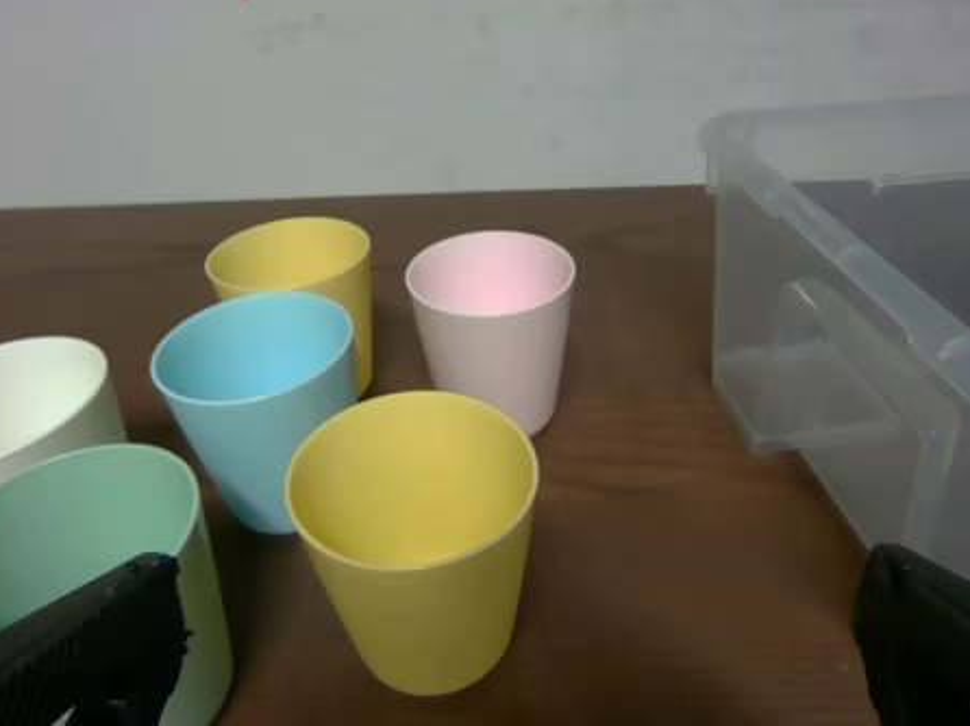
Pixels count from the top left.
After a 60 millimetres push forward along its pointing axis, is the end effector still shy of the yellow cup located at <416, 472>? Yes
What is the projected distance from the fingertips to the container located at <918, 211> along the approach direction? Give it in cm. The container located at <918, 211> is 27.3 centimetres ahead.
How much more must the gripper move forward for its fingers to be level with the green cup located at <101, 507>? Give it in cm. Roughly 11.3 centimetres ahead of the tips.
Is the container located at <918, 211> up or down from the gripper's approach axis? In the end effector's frame, pointing straight at the container located at <918, 211> requires the gripper to move down.
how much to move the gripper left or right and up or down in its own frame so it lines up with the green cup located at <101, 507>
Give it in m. In the gripper's own frame, pointing the fingers straight at the green cup located at <101, 507> calls for a shift of 0.133 metres to the left and 0.081 metres down.
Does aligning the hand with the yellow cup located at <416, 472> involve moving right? No
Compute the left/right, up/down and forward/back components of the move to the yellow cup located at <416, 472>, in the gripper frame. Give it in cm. You'd move 3.1 centimetres to the left, 8.3 centimetres down and 13.5 centimetres forward.
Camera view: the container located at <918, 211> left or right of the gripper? I'm going with right.
